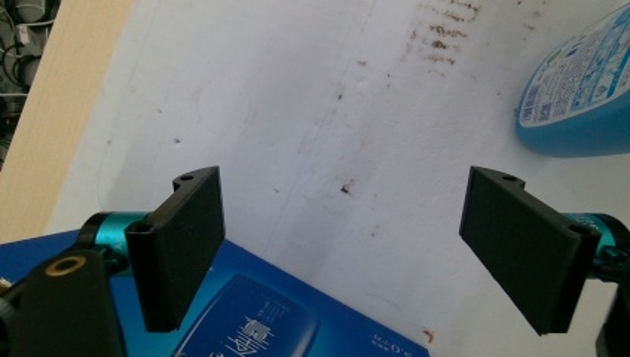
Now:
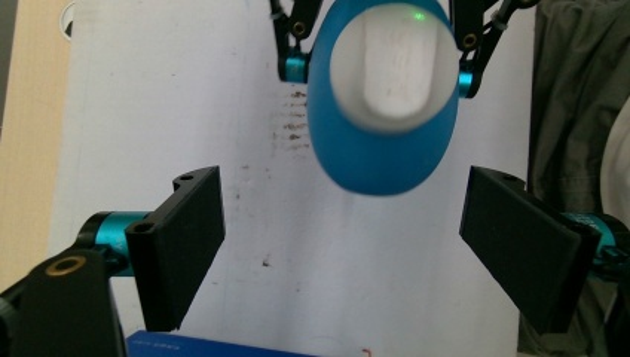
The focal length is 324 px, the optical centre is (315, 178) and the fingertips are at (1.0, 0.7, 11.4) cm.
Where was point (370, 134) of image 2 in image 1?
out of view
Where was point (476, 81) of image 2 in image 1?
out of view
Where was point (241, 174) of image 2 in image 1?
[353, 71]
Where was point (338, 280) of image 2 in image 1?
[426, 240]
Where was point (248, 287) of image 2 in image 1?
[315, 210]
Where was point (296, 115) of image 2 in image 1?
[452, 17]
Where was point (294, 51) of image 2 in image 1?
out of view
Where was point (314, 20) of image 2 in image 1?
out of view
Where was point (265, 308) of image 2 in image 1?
[325, 241]
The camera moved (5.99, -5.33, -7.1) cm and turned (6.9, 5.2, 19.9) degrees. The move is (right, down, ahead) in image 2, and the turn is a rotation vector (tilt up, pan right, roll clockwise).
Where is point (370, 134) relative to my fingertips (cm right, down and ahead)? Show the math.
In image 1: out of view, so can't triangulate
Depth ≈ 9.1 cm
Right of the camera = (x − centre x) × depth / focal length = (370 − 315) × 9.1 / 324 = 1.5 cm
Down from the camera = (y − centre y) × depth / focal length = (134 − 178) × 9.1 / 324 = -1.2 cm
From the fingertips = (right, down, depth) − fingertips = (1.5, -1.2, 9.1) − (1.0, 0.7, 11.4) = (0.5, -1.9, -2.3) cm
Between the fingers? no
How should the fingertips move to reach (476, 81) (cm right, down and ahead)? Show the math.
In image 1: out of view, so can't triangulate
Depth ≈ 14.2 cm
Right of the camera = (x − centre x) × depth / focal length = (476 − 315) × 14.2 / 324 = 7.1 cm
Down from the camera = (y − centre y) × depth / focal length = (81 − 178) × 14.2 / 324 = -4.3 cm
From the fingertips = (right, down, depth) − fingertips = (7.1, -4.3, 14.2) − (1.0, 0.7, 11.4) = (6.1, -5.0, 2.8) cm
Between the fingers? no
